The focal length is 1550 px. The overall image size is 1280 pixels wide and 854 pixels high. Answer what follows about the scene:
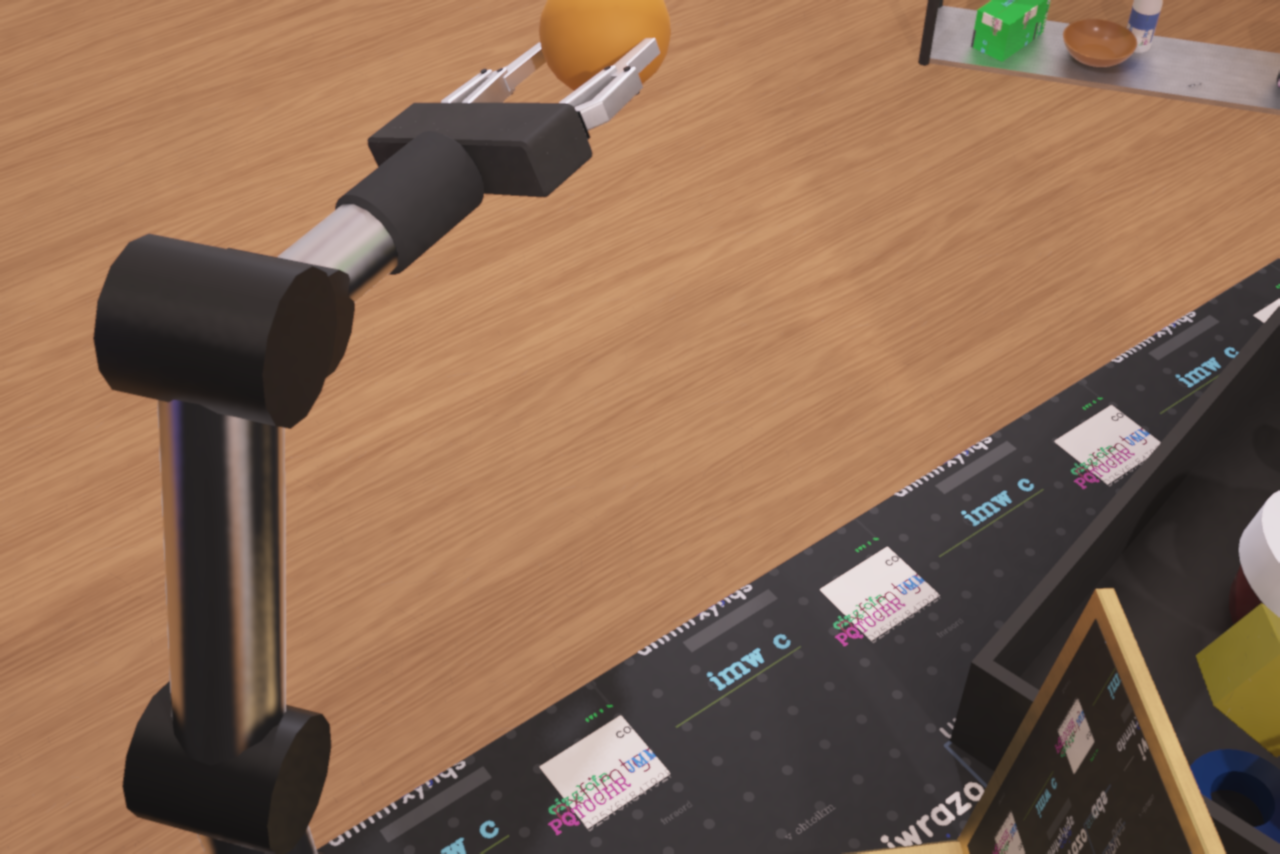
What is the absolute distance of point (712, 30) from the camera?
111.75 inches

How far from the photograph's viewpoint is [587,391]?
221.0cm

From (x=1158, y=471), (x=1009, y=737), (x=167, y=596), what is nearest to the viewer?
(x=167, y=596)

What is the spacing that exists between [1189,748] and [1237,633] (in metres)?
0.081

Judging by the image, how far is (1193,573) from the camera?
911 mm

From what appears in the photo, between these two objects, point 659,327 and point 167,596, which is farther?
point 659,327

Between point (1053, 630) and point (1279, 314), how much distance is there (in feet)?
0.854

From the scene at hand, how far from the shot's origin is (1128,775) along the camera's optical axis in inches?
24.08

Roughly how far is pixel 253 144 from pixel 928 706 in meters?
2.027

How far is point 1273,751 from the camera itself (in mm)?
770

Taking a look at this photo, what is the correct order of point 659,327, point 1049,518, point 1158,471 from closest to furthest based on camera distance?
point 1158,471 < point 1049,518 < point 659,327

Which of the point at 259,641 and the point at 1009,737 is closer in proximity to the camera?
the point at 259,641

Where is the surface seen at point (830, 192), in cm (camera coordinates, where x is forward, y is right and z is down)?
(251.8, 30.9, -38.1)

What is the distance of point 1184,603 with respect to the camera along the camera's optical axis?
89.6 centimetres

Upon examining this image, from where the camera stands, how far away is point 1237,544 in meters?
0.925

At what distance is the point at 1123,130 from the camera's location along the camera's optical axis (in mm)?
2633

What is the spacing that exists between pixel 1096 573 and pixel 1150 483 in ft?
0.195

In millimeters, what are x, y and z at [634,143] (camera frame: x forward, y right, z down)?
(2606, -9, -477)

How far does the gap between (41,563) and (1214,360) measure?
151.9cm

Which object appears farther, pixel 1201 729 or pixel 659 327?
pixel 659 327

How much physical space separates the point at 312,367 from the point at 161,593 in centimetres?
151.7

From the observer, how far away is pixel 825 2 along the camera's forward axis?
290.3 cm

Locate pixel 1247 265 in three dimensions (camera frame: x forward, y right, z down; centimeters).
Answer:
(239.8, 94.0, -25.0)
